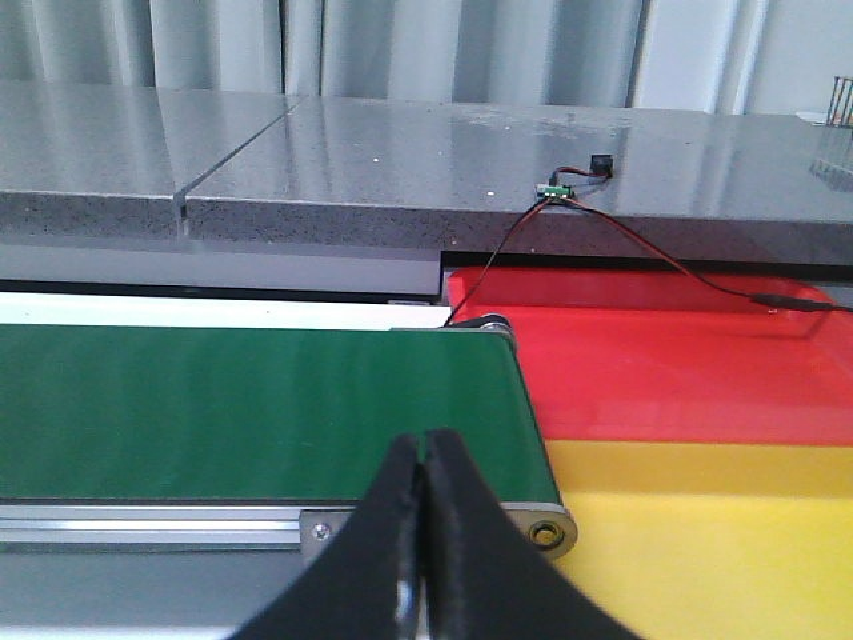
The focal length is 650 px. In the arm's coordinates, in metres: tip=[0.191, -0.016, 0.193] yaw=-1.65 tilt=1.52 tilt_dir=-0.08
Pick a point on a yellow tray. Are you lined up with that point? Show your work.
Yellow tray: at (709, 540)
Going straight down, the gripper lands: below the image
Gap right in the image: about 0.144 m
Gap up in the image: about 0.177 m
Image right, in the arm's axes = (cos(yaw), sin(yaw)) = (cos(-1.65), sin(-1.65)) = (-0.079, -0.997)
Image up, in the arm's axes = (-sin(yaw), cos(yaw)) = (0.997, -0.079)
Move = gap right * image right + gap up * image up = 0.144 * (-0.079, -0.997) + 0.177 * (0.997, -0.079) = (0.165, -0.158) m
New position = tip + move = (0.191, -0.016) + (0.165, -0.158) = (0.356, -0.174) m
Length of the move = sqrt(0.165^2 + (-0.158)^2) = 0.228 m
Lined up (within 0.02 m)? 0.228 >= 0.02, so no
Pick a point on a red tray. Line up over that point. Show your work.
Red tray: at (632, 356)
Going straight down, the gripper lands: below the image
Gap right in the image: about 0.158 m
Gap up in the image: about 0.368 m
Image right, in the arm's axes = (cos(yaw), sin(yaw)) = (cos(-1.65), sin(-1.65)) = (-0.079, -0.997)
Image up, in the arm's axes = (-sin(yaw), cos(yaw)) = (0.997, -0.079)
Move = gap right * image right + gap up * image up = 0.158 * (-0.079, -0.997) + 0.368 * (0.997, -0.079) = (0.354, -0.187) m
New position = tip + move = (0.191, -0.016) + (0.354, -0.187) = (0.545, -0.203) m
Length of the move = sqrt(0.354^2 + (-0.187)^2) = 0.400 m
Already lined up (within 0.02 m)? 0.400 >= 0.02, so no
